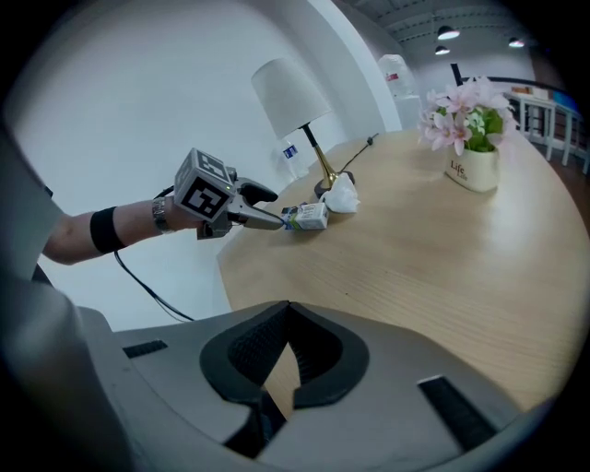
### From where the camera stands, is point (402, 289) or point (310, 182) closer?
Point (402, 289) is closest.

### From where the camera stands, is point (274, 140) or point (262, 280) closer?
Point (262, 280) is closest.

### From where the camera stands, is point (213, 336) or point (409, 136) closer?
Point (213, 336) is closest.

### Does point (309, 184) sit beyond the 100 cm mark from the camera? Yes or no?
no

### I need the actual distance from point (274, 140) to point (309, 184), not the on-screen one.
Somewhere around 31.1 cm.

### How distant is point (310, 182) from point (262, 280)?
I get 45.0 cm.

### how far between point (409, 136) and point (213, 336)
Approximately 77.5 cm.

